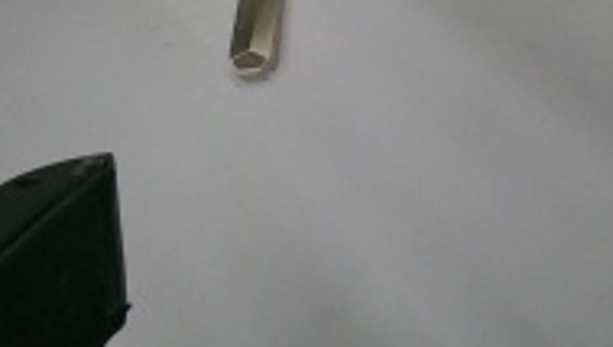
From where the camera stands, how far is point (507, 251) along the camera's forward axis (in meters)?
0.15

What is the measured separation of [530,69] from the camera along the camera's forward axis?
0.17m

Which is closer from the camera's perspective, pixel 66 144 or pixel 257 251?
pixel 257 251

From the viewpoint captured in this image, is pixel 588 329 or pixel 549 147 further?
pixel 549 147

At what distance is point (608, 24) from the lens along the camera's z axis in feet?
0.58

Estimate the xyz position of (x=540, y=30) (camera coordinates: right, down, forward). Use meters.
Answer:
(0.063, -0.038, 0.181)

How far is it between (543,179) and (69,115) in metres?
0.13

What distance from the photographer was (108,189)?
0.09 m

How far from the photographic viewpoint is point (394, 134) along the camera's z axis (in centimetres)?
17.3

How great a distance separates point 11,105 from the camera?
0.684 ft

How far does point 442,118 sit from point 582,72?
38mm

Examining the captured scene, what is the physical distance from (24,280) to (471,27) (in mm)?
143

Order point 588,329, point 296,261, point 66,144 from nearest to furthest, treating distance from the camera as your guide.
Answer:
point 588,329 < point 296,261 < point 66,144

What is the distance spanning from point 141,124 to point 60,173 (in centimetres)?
10.9

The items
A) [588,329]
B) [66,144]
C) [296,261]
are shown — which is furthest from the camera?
[66,144]

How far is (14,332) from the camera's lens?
7.2 centimetres

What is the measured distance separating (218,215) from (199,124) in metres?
0.03

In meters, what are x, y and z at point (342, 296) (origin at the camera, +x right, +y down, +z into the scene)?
(0.008, 0.026, 0.154)

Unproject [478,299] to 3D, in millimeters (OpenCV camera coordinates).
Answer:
(36, 26, 146)

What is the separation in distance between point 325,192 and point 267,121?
28mm

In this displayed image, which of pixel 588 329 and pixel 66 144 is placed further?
pixel 66 144

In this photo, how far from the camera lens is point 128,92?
7.92 inches

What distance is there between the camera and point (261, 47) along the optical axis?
0.19 meters
